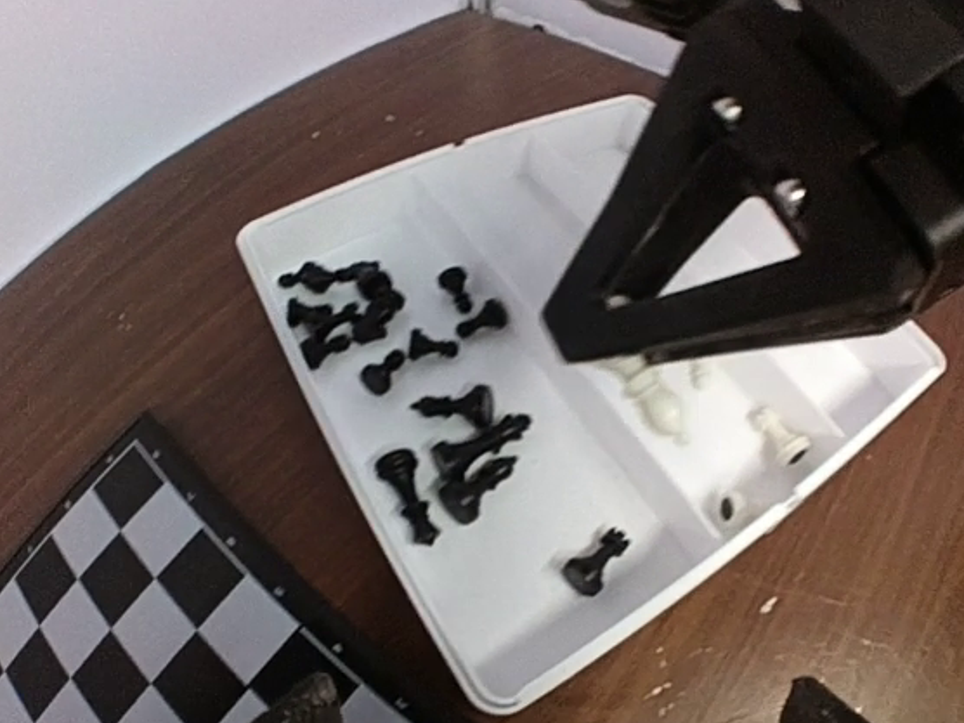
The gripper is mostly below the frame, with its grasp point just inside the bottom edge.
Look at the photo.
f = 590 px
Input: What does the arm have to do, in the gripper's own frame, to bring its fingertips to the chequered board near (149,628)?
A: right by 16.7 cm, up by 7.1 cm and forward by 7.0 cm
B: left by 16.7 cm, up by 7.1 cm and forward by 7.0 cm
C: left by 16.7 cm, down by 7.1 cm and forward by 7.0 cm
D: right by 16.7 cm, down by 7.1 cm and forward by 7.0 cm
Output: C
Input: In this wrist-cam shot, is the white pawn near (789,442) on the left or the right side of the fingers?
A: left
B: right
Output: B
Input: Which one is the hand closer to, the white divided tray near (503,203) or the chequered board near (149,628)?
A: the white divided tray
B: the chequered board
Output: B
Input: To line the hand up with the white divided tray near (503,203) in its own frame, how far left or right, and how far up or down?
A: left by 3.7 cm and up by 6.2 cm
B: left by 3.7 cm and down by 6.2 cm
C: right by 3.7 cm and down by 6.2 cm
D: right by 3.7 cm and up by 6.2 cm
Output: A
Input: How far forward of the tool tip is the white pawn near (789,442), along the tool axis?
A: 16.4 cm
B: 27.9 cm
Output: A
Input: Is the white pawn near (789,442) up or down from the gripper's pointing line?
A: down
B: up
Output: A
